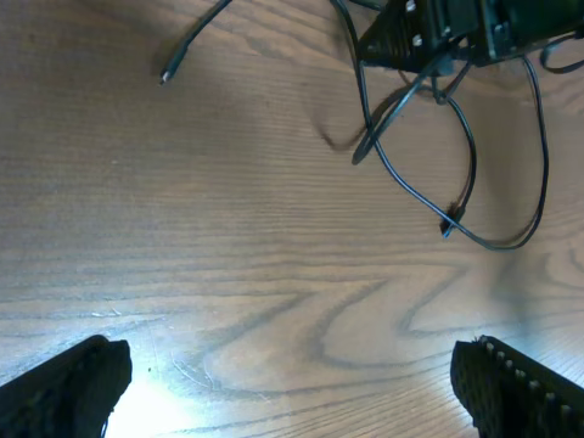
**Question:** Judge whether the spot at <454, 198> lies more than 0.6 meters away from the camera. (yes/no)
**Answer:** No.

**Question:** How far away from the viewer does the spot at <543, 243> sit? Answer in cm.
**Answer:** Its depth is about 49 centimeters.

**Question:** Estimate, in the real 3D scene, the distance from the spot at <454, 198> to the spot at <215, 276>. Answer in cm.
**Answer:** I get 26 centimeters.

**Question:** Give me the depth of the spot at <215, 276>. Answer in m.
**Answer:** Its depth is about 0.27 meters.

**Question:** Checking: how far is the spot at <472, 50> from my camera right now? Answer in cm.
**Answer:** 23 centimeters from the camera.

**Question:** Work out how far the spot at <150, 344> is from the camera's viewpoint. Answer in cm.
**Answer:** Its depth is about 25 centimeters.

